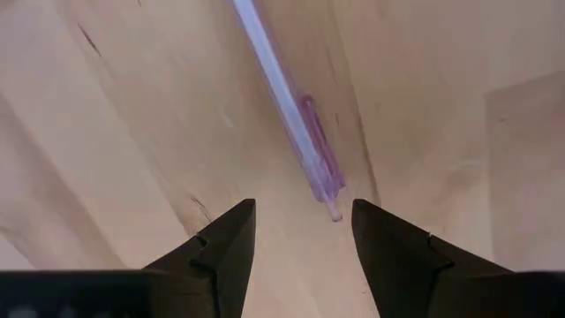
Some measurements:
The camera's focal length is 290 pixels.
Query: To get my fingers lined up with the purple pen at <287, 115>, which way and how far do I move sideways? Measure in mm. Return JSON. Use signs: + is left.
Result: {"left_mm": 8}
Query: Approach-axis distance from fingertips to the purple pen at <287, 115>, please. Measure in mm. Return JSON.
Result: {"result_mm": 11}
